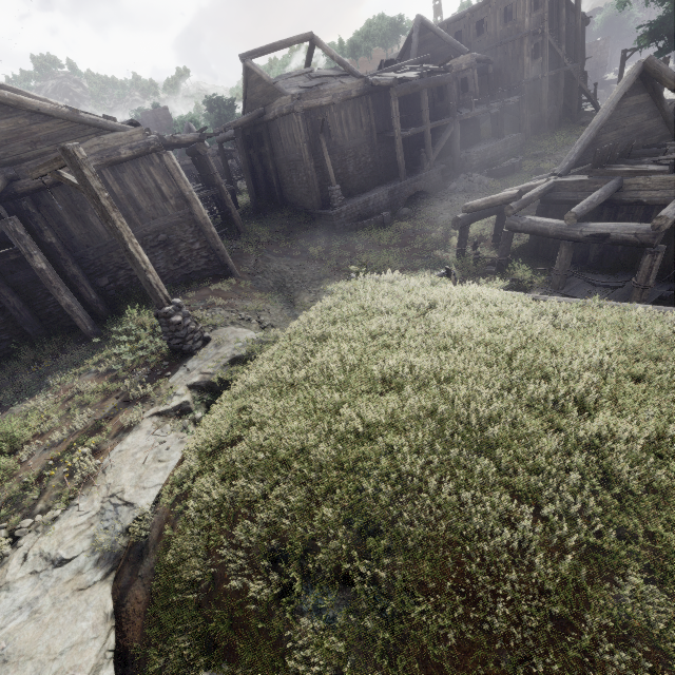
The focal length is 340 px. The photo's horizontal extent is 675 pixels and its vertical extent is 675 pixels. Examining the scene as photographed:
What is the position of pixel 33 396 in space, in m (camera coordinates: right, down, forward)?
(-7.88, 1.52, 8.74)

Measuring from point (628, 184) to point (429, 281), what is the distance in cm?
864

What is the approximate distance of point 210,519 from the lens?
4.27 m

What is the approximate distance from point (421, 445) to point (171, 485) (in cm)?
392

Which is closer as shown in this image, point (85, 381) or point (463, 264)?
point (85, 381)

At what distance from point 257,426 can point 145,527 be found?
2057 millimetres

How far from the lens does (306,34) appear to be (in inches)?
837

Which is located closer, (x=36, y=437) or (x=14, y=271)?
(x=36, y=437)

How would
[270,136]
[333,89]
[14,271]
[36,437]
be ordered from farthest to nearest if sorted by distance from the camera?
[270,136], [333,89], [14,271], [36,437]

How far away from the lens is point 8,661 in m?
3.78

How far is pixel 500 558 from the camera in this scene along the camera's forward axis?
9.96ft

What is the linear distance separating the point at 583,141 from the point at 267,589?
16.9m

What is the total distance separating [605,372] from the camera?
13.9 feet

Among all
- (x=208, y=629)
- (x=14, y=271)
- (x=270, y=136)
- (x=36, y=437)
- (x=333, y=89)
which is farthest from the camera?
(x=270, y=136)

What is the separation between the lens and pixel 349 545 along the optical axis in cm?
352

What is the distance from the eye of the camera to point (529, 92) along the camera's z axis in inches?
1136

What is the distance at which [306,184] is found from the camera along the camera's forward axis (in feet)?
68.5

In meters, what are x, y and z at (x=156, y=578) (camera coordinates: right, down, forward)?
(-2.28, 3.04, 4.26)

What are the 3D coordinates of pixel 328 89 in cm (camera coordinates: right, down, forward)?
(-51, -1412, 1919)

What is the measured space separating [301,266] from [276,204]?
35.0 ft

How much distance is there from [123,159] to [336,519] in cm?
1361

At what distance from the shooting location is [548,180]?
12.9m

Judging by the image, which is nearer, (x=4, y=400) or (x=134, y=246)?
(x=134, y=246)
